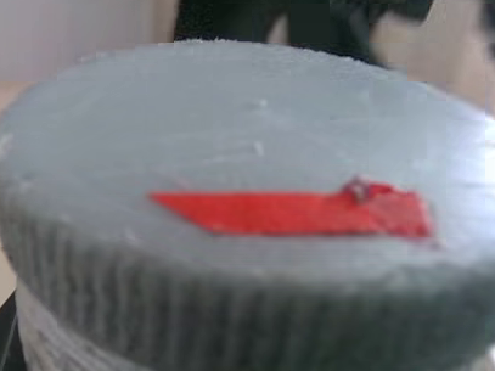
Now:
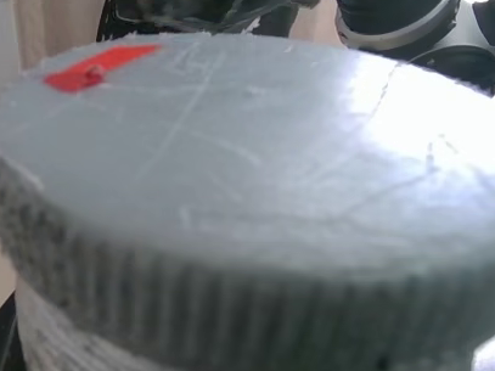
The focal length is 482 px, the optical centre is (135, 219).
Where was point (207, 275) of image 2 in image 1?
moved
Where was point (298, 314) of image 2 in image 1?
on the gripper
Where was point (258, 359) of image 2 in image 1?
on the gripper
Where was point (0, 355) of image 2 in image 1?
on the gripper
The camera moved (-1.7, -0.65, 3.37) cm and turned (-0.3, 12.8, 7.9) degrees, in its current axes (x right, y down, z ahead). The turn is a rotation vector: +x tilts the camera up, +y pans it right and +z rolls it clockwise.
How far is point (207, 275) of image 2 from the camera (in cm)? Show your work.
Match in image 1: it moved, so can't triangulate
Estimated depth ≈ 4.5 cm
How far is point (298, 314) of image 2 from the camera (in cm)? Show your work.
Match in image 1: it moves with the camera, so can't triangulate
Estimated depth ≈ 4.5 cm
